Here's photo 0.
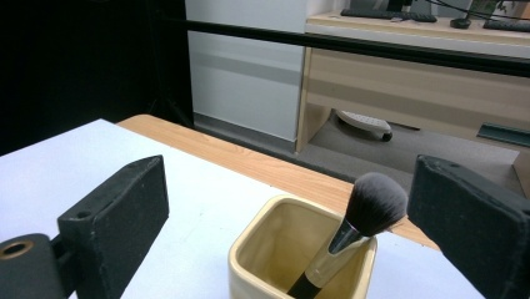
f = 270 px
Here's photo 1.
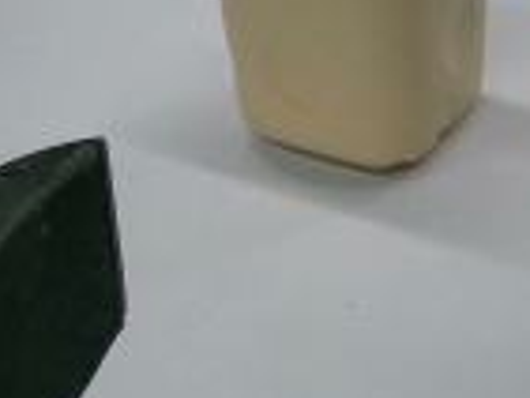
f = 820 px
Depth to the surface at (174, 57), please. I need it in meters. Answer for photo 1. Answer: 0.40
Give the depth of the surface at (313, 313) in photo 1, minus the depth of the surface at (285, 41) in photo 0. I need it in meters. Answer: -0.79
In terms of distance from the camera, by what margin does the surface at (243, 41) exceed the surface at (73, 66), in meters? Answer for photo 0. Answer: 0.24
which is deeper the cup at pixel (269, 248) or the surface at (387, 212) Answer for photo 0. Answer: cup at pixel (269, 248)
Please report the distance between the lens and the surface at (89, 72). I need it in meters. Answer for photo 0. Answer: 1.31
